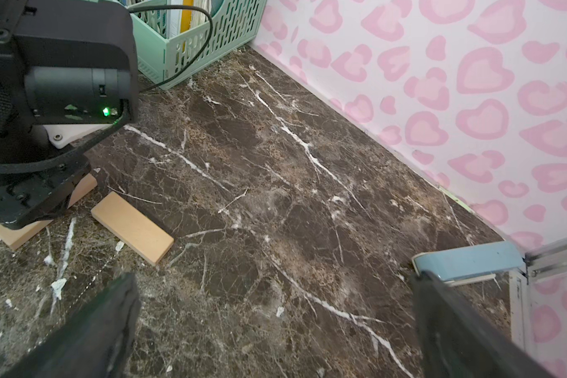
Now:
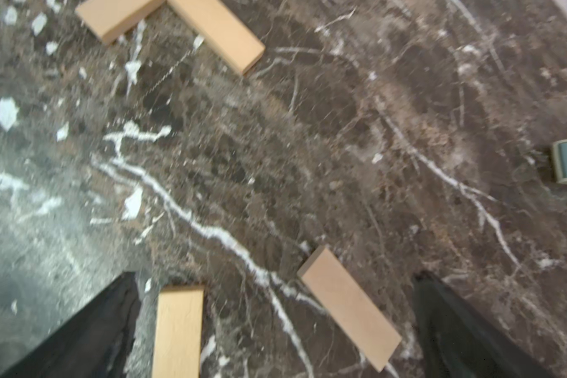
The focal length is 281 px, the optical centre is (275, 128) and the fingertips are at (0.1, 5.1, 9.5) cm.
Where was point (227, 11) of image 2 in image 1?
[143, 215]
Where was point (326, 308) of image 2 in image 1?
out of view
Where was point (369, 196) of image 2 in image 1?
[278, 351]
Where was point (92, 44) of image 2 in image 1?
[21, 273]
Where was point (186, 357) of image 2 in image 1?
out of view
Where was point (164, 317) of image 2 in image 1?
out of view
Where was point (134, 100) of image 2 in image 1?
[57, 316]
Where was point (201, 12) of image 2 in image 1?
[120, 221]
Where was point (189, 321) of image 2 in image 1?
out of view
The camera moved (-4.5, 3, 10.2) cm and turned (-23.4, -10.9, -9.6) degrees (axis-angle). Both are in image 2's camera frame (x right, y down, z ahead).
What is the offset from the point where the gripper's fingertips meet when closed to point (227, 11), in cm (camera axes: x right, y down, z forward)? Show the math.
Match in image 1: (143, 215)
Lens distortion: small, but non-square pixels can throw off triangulation
Depth ≈ 24.3 cm
Right of the camera ≈ -4.1 cm
Down from the camera ≈ -9.4 cm
From the fingertips = (right, down, depth) − fingertips = (-4.1, -9.4, 24.3) − (0.1, 5.1, 9.5) = (-4.2, -14.5, 14.8) cm
Between the fingers? no
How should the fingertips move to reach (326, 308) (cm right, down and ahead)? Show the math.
Match in image 1: out of view, so can't triangulate
Depth ≈ 21.3 cm
Right of the camera ≈ 3.9 cm
Down from the camera ≈ 12.7 cm
From the fingertips = (right, down, depth) − fingertips = (3.9, 12.7, 21.3) − (0.1, 5.1, 9.5) = (3.8, 7.6, 11.8) cm
Between the fingers? no
